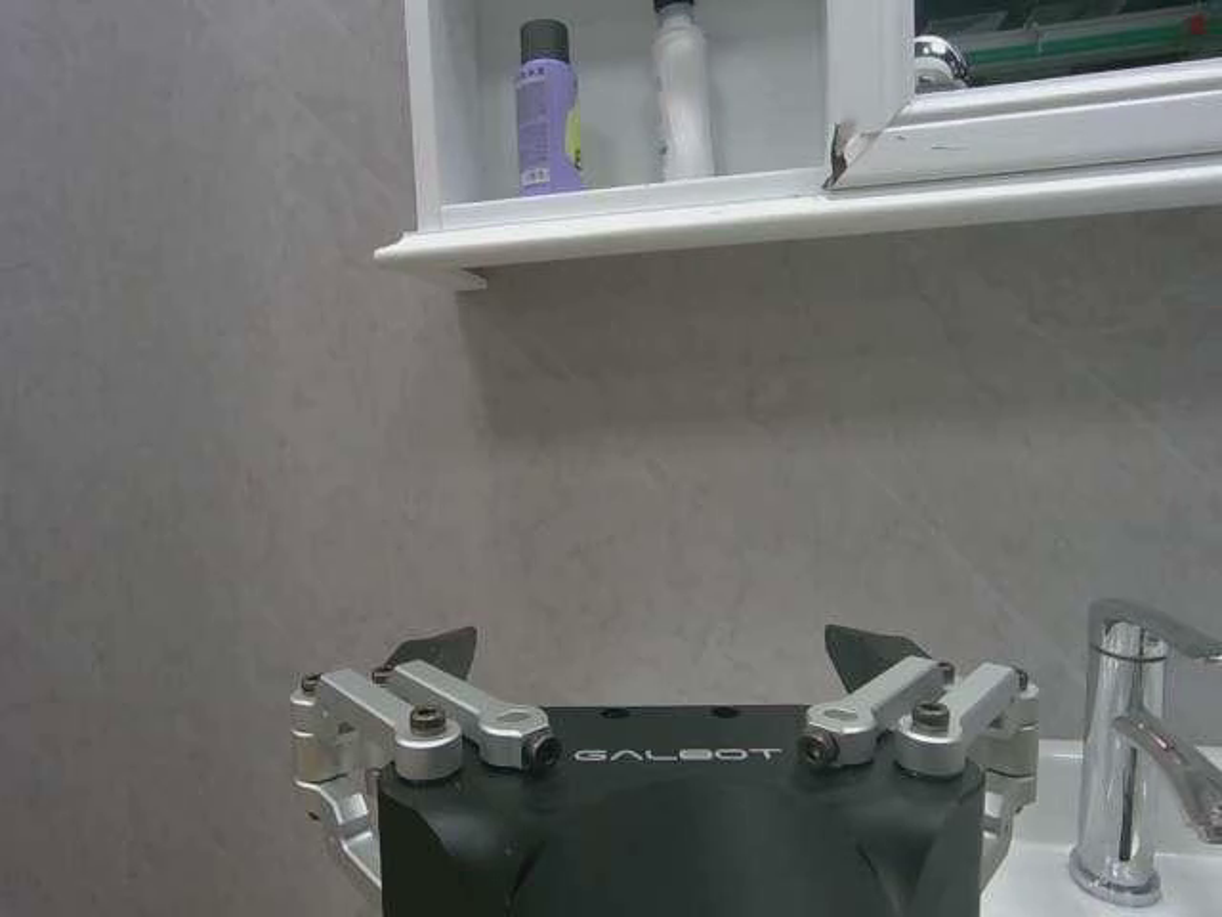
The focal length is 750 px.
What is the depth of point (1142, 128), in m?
0.40
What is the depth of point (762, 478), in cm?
57.2
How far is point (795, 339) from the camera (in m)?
0.56
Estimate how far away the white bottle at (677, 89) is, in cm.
51.6
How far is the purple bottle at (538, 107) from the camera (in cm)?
49.6
